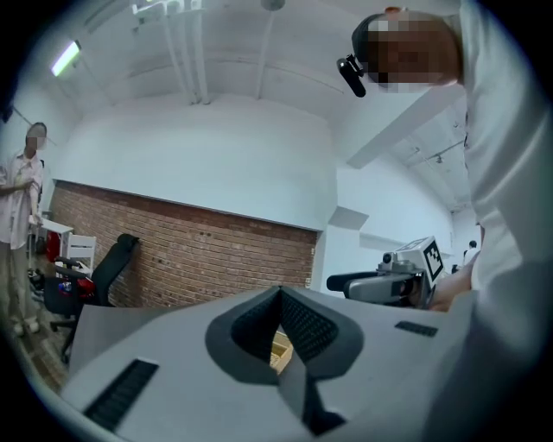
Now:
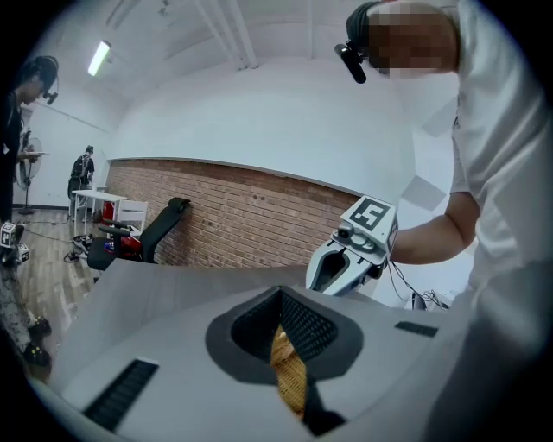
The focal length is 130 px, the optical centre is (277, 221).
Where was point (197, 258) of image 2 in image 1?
[150, 296]
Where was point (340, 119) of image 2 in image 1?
[276, 160]
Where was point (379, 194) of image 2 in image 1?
[310, 224]
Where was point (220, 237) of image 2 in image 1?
[171, 274]
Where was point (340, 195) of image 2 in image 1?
[277, 227]
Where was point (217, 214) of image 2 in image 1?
[166, 251]
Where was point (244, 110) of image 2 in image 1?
[192, 149]
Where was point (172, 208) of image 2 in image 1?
[123, 246]
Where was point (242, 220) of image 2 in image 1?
[191, 256]
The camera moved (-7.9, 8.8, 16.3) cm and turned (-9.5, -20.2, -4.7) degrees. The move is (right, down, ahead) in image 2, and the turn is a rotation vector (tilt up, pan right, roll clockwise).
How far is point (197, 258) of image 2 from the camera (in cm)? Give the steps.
Match in image 1: (150, 296)
Lens distortion: too large to triangulate
Depth ≈ 122.4 cm
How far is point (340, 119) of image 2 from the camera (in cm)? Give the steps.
Match in image 1: (276, 160)
Lens distortion: too large to triangulate
Depth ≈ 90.2 cm
